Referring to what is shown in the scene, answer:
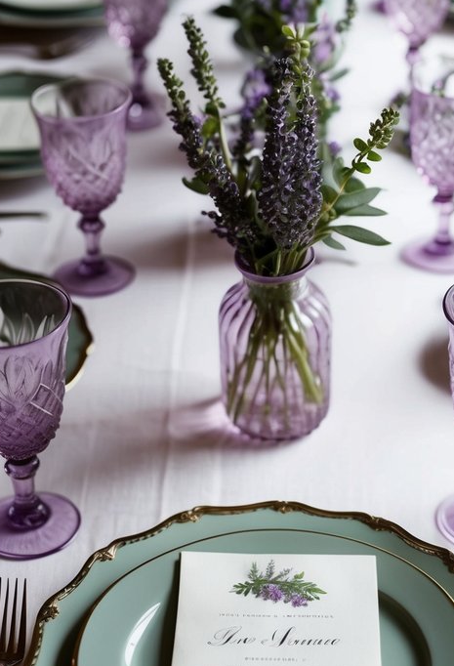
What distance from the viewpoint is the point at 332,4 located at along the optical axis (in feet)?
5.97

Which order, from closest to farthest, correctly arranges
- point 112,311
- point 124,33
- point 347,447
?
point 347,447
point 112,311
point 124,33

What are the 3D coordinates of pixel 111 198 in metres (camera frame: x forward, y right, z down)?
(1.31, -0.12, -0.14)

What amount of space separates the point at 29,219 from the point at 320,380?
49 cm

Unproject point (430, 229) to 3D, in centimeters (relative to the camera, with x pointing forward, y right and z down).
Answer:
(139, 23, -12)

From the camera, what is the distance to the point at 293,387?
1095 mm

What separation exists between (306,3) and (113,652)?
32.4 inches

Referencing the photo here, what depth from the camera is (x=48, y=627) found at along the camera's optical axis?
0.88m

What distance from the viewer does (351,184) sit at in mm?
1026

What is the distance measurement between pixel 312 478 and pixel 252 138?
12.6 inches

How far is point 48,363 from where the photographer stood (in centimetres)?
95

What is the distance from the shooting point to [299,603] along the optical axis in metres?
0.90

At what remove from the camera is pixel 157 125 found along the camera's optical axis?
164 cm

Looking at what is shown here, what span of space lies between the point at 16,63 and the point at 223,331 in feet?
2.74

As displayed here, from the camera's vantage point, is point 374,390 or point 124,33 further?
point 124,33

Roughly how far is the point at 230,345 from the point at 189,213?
1.28 ft

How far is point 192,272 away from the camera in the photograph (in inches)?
52.8

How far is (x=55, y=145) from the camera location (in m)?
1.26

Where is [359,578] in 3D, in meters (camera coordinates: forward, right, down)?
(0.91, 0.10, 0.18)

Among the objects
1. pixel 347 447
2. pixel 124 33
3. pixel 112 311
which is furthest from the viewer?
pixel 124 33

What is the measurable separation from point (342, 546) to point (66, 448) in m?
0.29

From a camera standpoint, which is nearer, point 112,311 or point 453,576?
point 453,576

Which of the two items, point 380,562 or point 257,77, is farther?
point 257,77
